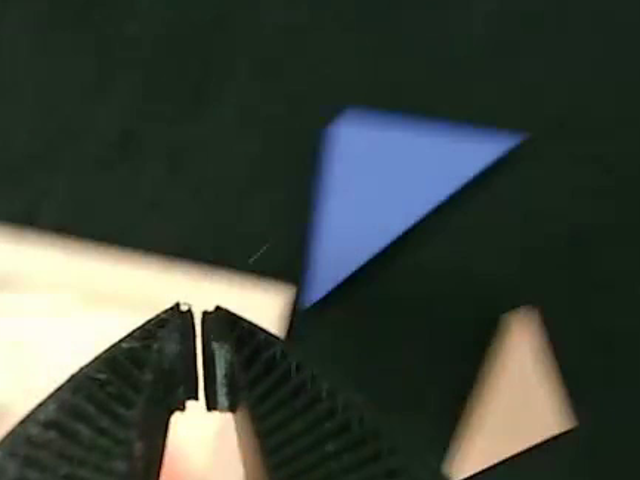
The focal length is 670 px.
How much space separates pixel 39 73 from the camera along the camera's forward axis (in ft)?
0.533

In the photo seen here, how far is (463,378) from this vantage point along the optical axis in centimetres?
18.9

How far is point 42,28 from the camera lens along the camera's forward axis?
0.532ft

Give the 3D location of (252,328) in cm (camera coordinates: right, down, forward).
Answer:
(-1.2, 1.6, 12.2)

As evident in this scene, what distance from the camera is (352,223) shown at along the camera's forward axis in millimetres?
175

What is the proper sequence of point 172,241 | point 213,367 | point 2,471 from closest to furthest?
point 2,471 → point 213,367 → point 172,241

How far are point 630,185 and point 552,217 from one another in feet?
0.079

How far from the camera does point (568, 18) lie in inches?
7.45

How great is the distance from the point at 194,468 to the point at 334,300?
0.188 feet

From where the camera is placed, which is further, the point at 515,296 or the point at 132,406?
the point at 515,296

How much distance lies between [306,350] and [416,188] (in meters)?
0.052

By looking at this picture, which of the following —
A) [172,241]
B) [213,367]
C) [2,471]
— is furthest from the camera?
[172,241]

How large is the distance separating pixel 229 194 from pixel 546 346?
0.318 feet

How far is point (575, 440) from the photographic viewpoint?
19.7 centimetres

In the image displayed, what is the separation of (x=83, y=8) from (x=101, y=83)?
19mm

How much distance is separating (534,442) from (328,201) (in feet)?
0.282

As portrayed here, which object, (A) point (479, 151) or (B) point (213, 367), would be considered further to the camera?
(A) point (479, 151)

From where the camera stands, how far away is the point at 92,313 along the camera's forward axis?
16.8 centimetres

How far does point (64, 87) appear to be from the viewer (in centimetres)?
16.4

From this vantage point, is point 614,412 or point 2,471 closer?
point 2,471

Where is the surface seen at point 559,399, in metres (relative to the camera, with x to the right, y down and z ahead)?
(0.066, 0.044, 0.194)

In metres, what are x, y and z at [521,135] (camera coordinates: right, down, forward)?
(0.054, -0.028, 0.189)

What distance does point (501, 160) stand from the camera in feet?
0.617
